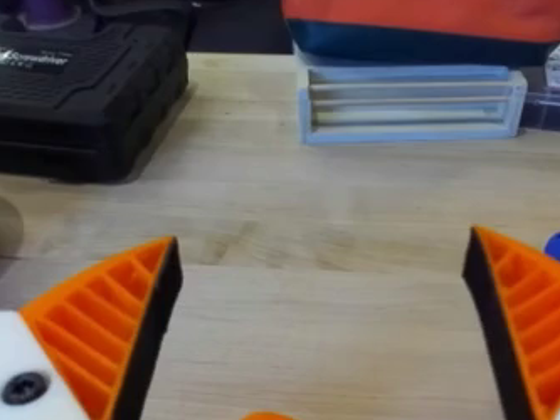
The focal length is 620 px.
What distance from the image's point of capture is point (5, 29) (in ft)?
1.857

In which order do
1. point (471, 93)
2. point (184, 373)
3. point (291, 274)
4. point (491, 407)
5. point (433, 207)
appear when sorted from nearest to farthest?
point (491, 407), point (184, 373), point (291, 274), point (433, 207), point (471, 93)

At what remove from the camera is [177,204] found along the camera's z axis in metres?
0.461

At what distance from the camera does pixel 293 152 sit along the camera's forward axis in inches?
19.93

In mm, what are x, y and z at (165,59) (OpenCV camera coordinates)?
(-97, -129, 533)

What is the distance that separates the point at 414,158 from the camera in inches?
19.43

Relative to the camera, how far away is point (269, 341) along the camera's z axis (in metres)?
0.358

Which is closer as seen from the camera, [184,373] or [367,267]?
[184,373]

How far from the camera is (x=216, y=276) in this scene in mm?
401

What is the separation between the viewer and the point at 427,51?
491mm

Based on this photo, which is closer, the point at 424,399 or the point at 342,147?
the point at 424,399

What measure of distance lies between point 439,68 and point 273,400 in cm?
30.8

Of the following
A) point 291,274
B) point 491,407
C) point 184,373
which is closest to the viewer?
point 491,407

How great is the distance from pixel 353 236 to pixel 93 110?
20.8cm

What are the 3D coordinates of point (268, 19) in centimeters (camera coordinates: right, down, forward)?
(-2.9, -49.4, 160.0)

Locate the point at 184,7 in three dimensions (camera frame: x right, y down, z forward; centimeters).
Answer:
(-22.5, -48.0, 147.7)

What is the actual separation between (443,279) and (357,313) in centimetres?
6.4

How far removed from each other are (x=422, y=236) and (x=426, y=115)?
13.1cm

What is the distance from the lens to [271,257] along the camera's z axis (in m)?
0.412

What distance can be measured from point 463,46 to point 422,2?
0.047 metres

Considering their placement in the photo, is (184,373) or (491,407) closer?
(491,407)

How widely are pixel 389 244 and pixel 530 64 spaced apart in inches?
8.14

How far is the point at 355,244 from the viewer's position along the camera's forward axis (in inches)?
16.50
